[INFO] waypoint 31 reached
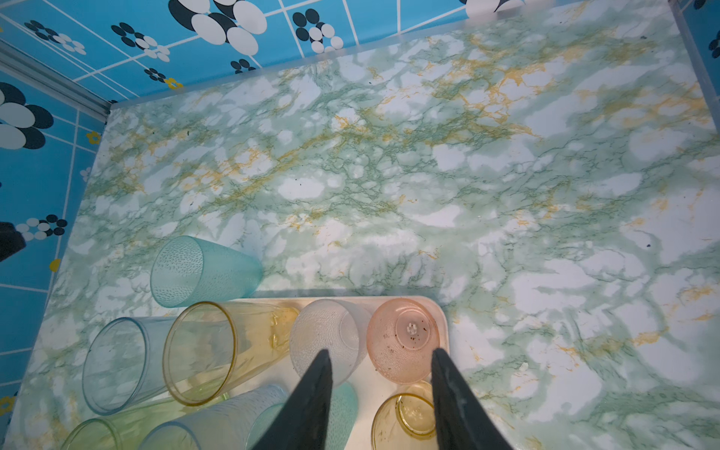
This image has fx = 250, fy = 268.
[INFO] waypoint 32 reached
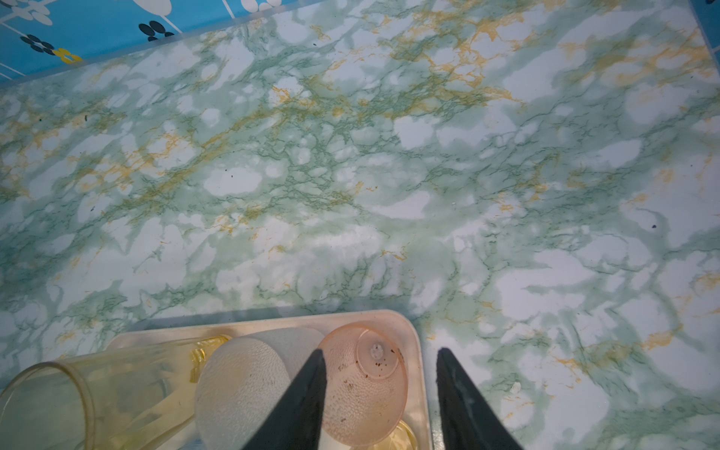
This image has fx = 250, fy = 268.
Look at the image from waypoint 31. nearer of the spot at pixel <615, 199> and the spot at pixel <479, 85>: The spot at pixel <615, 199>.
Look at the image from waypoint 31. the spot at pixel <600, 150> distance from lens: 12.7 in.
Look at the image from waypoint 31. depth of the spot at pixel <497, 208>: 13.2 in.
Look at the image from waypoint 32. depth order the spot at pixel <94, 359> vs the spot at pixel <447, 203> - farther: The spot at pixel <447, 203>.
